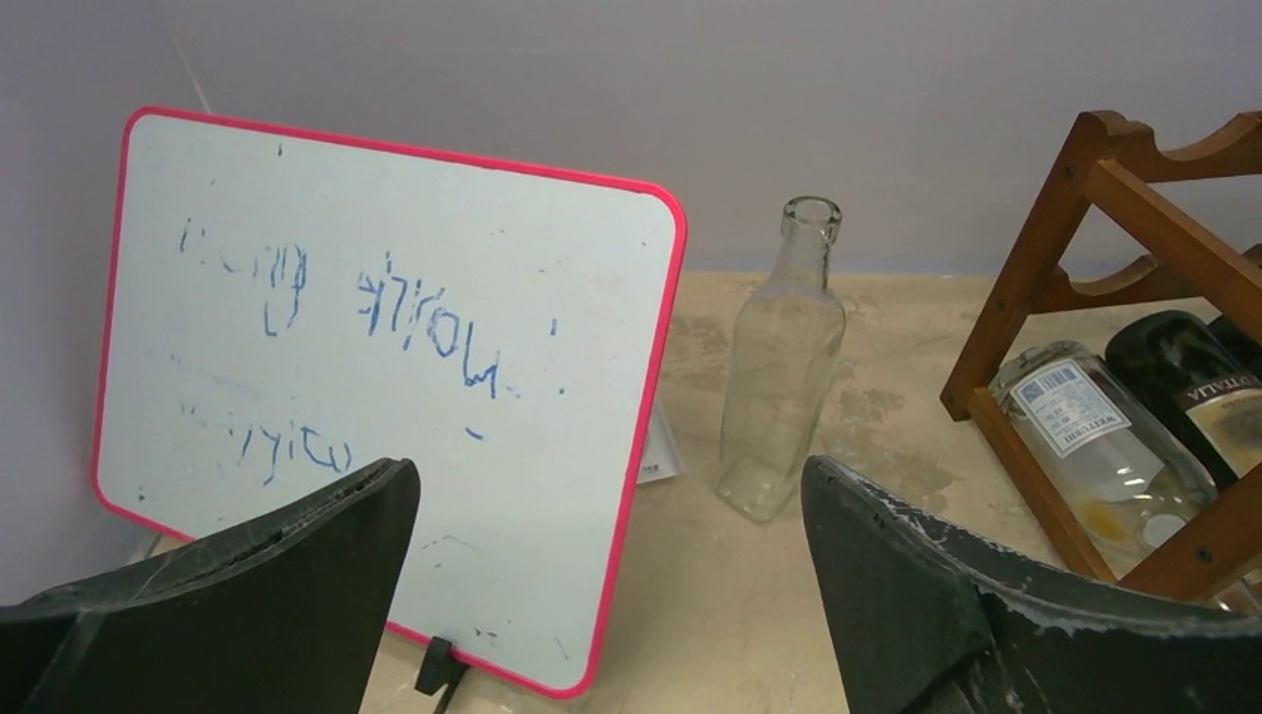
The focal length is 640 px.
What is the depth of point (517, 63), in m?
0.564
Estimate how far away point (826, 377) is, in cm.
40.0
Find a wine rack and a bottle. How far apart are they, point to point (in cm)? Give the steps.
Wine rack: at (1110, 164), depth ≈ 37.7 cm
Bottle: at (790, 320), depth ≈ 36.3 cm
Offset in the image plane ≈ 21.7 cm
Depth offset = 37.7 − 36.3 = 1.4 cm
Total distance = √(offset in the image plane² + depth offset²) = √(21.7² + 1.4²) = 21.7 cm
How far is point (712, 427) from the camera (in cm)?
55.7
